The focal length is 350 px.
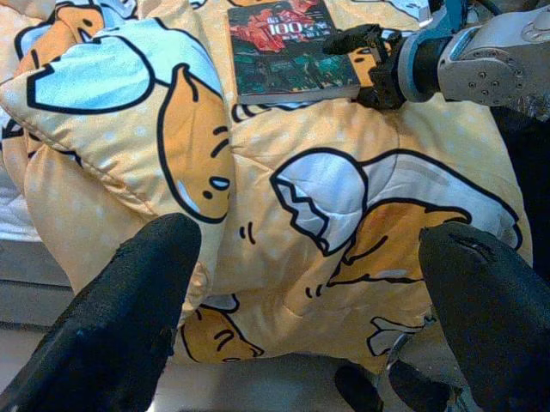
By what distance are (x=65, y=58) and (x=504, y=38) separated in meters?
0.376

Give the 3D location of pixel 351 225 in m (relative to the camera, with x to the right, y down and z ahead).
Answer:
(0.079, 0.021, 0.386)

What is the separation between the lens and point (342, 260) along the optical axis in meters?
0.427

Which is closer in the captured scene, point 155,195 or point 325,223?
point 155,195

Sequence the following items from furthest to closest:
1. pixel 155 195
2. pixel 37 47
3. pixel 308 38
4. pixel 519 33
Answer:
pixel 308 38 > pixel 37 47 > pixel 155 195 > pixel 519 33

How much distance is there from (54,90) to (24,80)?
0.023 meters

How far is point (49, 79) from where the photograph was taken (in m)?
0.314

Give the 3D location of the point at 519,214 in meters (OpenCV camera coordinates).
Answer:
(0.296, 0.009, 0.429)

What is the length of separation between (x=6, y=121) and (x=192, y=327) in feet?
1.202

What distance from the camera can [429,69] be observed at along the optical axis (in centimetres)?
31.4

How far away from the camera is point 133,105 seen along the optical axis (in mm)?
341

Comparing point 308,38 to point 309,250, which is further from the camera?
point 308,38

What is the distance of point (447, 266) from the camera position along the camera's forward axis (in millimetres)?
89

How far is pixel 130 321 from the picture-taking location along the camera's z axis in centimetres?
6.3

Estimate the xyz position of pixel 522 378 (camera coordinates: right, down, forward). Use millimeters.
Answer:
(44, 31, 63)

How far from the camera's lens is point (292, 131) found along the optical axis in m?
0.383

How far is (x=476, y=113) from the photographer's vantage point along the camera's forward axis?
16.73 inches

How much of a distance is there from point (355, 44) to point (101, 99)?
26.8 cm

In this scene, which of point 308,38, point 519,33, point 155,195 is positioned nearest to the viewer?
point 519,33

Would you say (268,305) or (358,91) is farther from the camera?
(268,305)

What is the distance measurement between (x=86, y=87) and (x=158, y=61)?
81mm

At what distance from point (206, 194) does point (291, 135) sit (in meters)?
0.113

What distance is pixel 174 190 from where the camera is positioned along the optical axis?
0.335m
